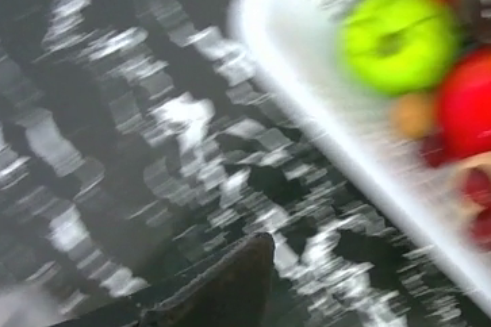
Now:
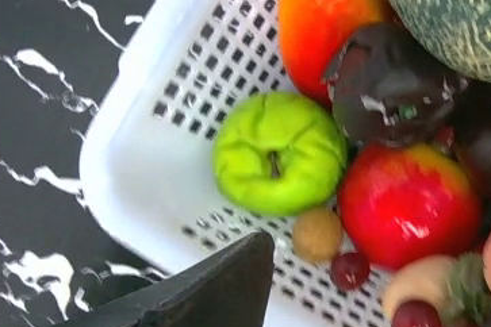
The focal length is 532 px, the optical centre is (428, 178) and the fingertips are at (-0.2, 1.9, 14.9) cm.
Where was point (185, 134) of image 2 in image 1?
[318, 10]
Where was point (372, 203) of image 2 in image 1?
[467, 93]
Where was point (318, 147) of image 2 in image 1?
[432, 37]
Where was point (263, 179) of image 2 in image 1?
[377, 56]
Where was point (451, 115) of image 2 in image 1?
out of view
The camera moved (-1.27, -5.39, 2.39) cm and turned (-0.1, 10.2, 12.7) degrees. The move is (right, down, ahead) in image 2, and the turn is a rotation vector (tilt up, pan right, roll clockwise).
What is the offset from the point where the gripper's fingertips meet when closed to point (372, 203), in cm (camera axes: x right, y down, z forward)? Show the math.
In image 1: (467, 93)
Lens distortion: small
Corrected for the turn = (467, 93) rotated by (0.1, -10.2, -12.7) degrees = (353, 96)
Disparity in y = 96 − 203 = -107 px
Pixels from centre = 96 − 178 = -82 px
Depth = (focal length × move down − pixels from centre × move ahead) / disparity = (532 × (-5.39) − (-82) × 2.39) / (-107) = (-2867.48 − (-195.98)) / (-107) = -2671.5 / (-107) = 25.0 cm
Right of the camera = (x − centre x) × depth / focal length = (372 − 428) × 25.0 / 532 = -2.6 cm
Down from the camera = (y − centre y) × depth / focal length = (203 − 178) × 25.0 / 532 = 1.2 cm
Offset = (right, down, depth) − fingertips = (-2.6, 1.2, 25.0) − (-0.2, 1.9, 14.9) = (-2.4, -0.7, 10.1) cm
Would the fingertips close on that exact spot? no
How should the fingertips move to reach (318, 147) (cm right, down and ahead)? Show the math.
In image 1: (432, 37)
Lens distortion: small
Corrected for the turn = (432, 37) rotated by (0.1, -10.2, -12.7) degrees = (305, 46)
Disparity in y = 46 − 147 = -101 px
Pixels from centre = 46 − 178 = -132 px
Depth = (focal length × move down − pixels from centre × move ahead) / disparity = (532 × (-5.39) − (-132) × 2.39) / (-101) = (-2867.48 − (-315.48)) / (-101) = -2552 / (-101) = 25.3 cm
Right of the camera = (x − centre x) × depth / focal length = (318 − 428) × 25.3 / 532 = -5.2 cm
Down from the camera = (y − centre y) × depth / focal length = (147 − 178) × 25.3 / 532 = -1.5 cm
Offset = (right, down, depth) − fingertips = (-5.2, -1.5, 25.3) − (-0.2, 1.9, 14.9) = (-5.0, -3.4, 10.4) cm
Would the fingertips close on that exact spot? no
